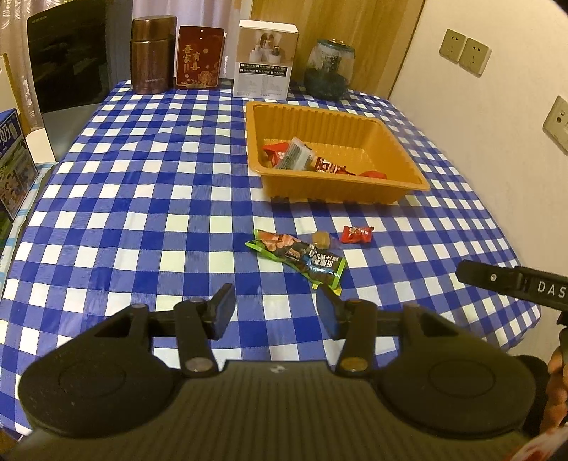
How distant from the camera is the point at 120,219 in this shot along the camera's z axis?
29.1 centimetres

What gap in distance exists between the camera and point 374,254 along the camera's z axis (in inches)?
13.03

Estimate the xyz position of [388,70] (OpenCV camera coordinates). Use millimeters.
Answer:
(365, -502, 703)

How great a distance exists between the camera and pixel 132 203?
0.311 meters

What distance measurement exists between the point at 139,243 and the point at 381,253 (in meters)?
0.304

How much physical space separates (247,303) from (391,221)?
0.251m

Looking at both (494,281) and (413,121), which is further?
(413,121)

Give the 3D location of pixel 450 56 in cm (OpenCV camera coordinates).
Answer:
(46.7, -45.3, 48.9)

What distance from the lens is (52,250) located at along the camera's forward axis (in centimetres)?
23.6

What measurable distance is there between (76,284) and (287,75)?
0.580 m

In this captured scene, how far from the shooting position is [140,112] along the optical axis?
1.530 ft

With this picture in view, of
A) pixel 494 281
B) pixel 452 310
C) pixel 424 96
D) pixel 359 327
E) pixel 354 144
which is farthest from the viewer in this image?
pixel 424 96

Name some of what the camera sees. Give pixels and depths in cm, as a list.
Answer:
- blue-and-white checked tablecloth [142,198]: 32.0 cm
- dark red candy [326,165]: 41.0 cm
- white carton [264,60]: 51.5 cm
- red wrapped candy [356,234]: 32.9 cm
- brown canister [151,56]: 46.1 cm
- long green-and-black packet [301,257]: 28.6 cm

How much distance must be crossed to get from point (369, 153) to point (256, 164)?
0.930 ft

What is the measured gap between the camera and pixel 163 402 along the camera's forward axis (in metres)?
0.044

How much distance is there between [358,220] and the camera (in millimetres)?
367

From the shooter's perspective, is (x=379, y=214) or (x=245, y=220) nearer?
(x=245, y=220)

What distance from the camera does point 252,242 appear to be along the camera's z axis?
29.4 cm
